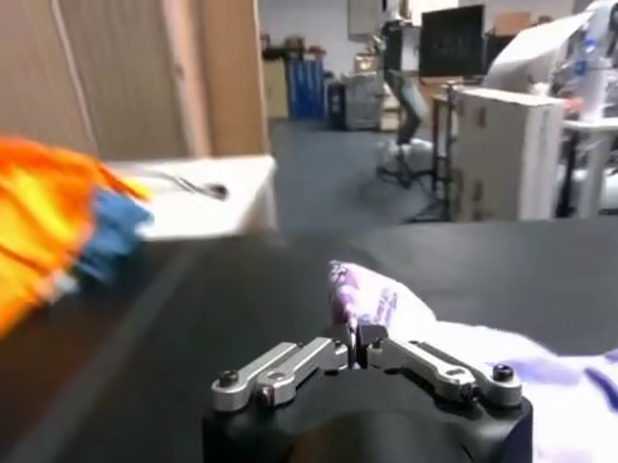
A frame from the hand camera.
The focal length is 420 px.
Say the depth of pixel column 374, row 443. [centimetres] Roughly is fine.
Estimated at 12 cm.
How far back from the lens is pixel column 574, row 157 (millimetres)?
The depth is 2196 mm.
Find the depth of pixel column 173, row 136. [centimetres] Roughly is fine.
185 cm from the camera.
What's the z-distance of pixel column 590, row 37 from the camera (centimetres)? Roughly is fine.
225 cm or so.
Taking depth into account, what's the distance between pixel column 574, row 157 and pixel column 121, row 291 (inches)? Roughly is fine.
They're about 96 in apart.
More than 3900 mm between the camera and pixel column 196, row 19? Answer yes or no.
no
